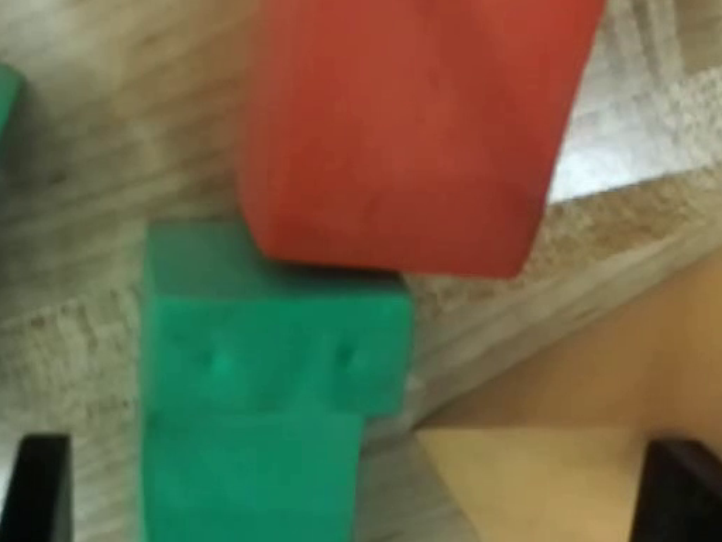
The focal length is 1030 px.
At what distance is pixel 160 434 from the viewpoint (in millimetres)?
161

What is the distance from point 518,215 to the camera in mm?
144

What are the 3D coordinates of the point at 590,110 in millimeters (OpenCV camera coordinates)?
(37, -26, 184)

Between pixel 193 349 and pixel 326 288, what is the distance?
0.067 feet

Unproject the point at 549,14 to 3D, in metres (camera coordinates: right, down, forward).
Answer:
(0.022, -0.031, 0.135)

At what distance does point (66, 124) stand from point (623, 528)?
11.6 cm

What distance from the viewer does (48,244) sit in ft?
0.559

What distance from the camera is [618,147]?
0.187 metres

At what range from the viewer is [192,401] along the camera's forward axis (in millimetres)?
148

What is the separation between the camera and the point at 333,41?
132 mm

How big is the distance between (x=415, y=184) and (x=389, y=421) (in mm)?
68

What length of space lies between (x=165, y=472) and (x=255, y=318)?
3.6 cm

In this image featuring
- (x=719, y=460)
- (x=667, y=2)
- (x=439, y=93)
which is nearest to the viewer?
(x=439, y=93)

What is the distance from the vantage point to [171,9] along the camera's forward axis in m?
0.164

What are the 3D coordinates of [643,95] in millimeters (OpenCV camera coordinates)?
(45, -28, 185)

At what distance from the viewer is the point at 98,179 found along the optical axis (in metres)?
0.169

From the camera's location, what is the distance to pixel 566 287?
0.634 ft

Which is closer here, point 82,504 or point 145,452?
point 145,452

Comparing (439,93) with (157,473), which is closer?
(439,93)

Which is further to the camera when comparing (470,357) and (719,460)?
(470,357)

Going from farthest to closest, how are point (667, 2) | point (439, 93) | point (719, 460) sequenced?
1. point (667, 2)
2. point (719, 460)
3. point (439, 93)

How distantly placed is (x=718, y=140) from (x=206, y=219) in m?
0.087
